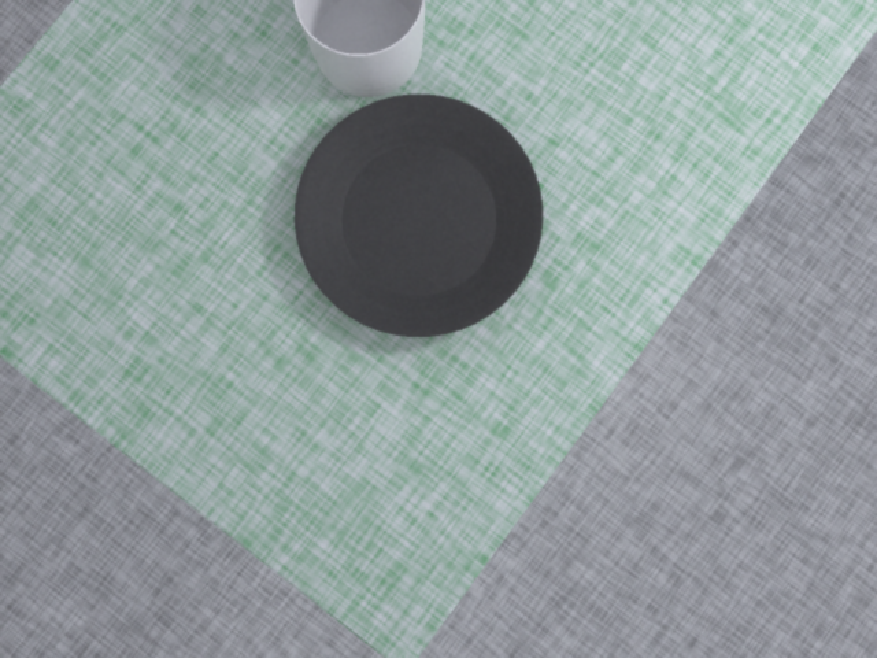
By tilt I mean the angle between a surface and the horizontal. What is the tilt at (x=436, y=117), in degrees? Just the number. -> 30
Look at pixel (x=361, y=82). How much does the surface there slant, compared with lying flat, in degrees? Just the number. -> 87
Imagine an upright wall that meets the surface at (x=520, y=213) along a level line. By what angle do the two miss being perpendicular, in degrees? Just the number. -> 30
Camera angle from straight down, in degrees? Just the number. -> 7
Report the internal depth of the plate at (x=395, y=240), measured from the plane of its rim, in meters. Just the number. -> 0.018
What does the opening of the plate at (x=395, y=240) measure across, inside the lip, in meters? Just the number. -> 0.186
